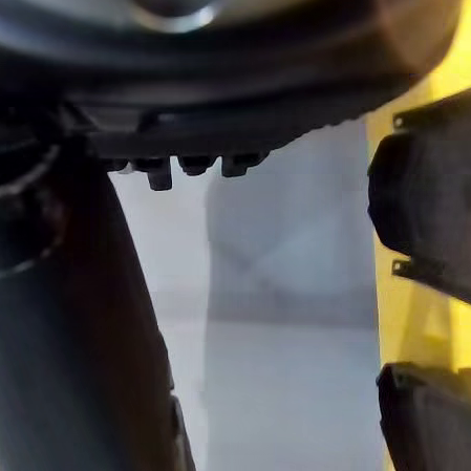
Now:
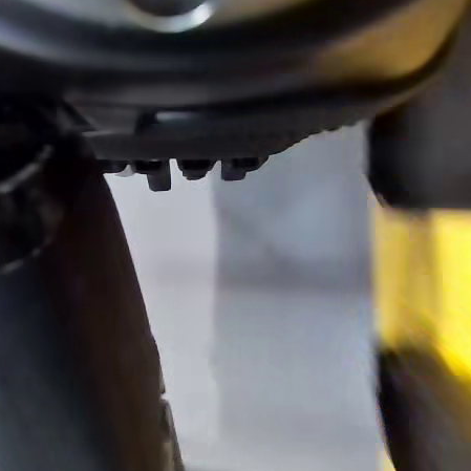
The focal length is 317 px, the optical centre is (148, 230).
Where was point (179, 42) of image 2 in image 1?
on the gripper
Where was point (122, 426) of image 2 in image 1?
on the gripper
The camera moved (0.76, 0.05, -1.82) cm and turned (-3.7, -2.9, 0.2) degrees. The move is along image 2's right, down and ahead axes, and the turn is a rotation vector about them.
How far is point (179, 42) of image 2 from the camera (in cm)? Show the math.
Same point in image 1: it moves with the camera, so can't triangulate
Depth by eye ≈ 4.3 cm
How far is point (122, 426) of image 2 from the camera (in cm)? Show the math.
Same point in image 1: it moves with the camera, so can't triangulate
Depth by eye ≈ 6.0 cm
